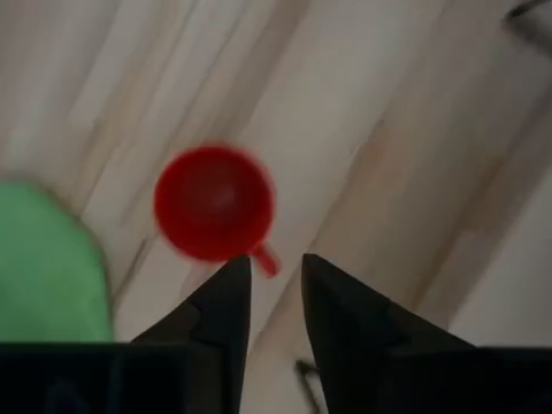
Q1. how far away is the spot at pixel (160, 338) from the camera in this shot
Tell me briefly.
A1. Somewhere near 5.9 centimetres.

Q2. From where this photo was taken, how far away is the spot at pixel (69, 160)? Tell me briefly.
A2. Approximately 31.8 centimetres.

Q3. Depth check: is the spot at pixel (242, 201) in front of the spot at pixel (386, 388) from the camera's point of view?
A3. no

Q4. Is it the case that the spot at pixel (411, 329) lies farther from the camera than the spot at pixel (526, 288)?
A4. no

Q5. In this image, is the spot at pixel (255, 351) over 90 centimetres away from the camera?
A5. no

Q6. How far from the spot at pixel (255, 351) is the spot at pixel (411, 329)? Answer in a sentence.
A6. It's about 34.0 centimetres.

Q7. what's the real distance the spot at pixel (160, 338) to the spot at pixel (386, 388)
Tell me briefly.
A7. ~3.7 centimetres

